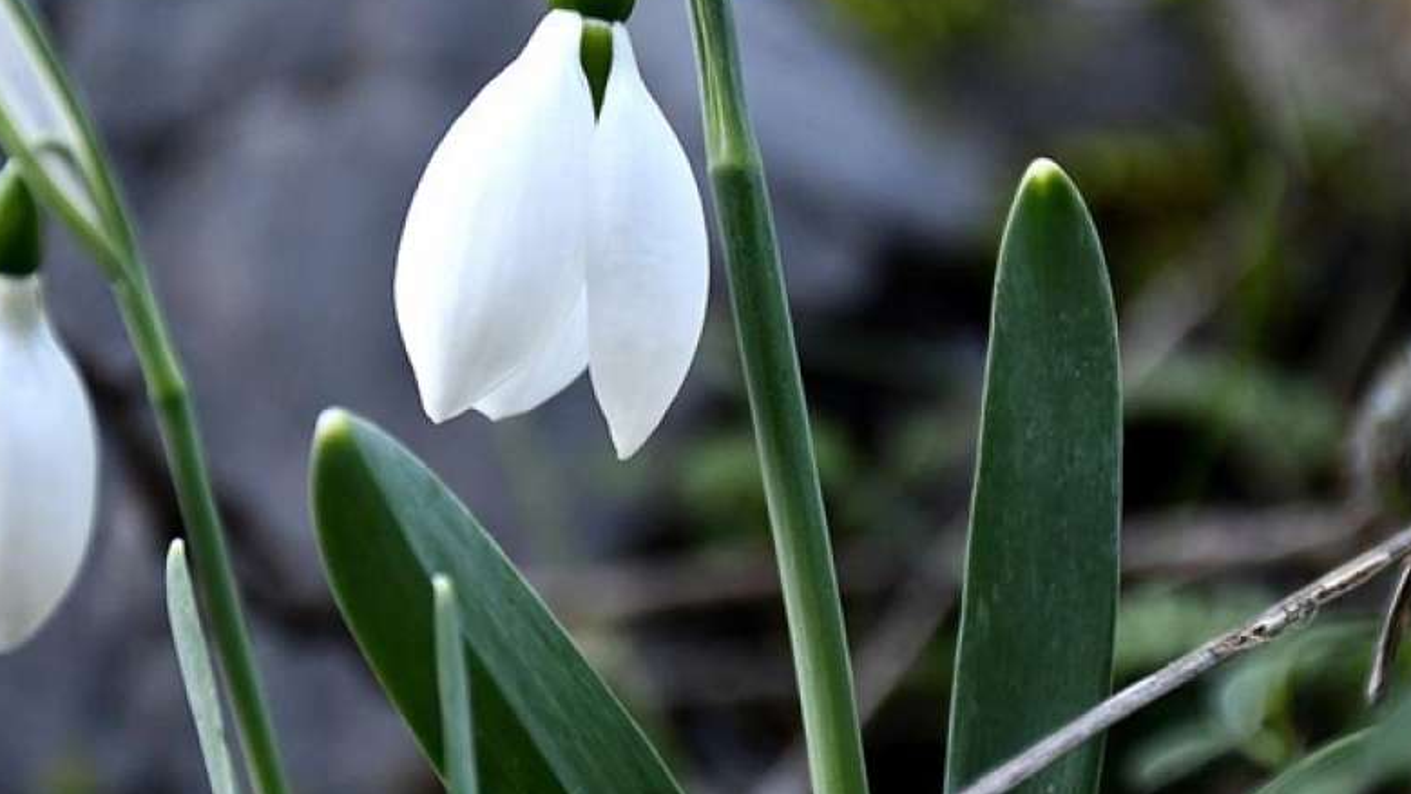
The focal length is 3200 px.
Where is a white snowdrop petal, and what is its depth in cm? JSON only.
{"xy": [640, 256], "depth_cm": 26.2}
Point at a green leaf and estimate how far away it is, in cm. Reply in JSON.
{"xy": [1038, 553], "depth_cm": 29.2}
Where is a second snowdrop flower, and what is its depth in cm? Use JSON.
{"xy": [560, 211], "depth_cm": 25.9}
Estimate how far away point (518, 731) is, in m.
0.278
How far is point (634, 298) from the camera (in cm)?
26.2
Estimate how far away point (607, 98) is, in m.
0.266
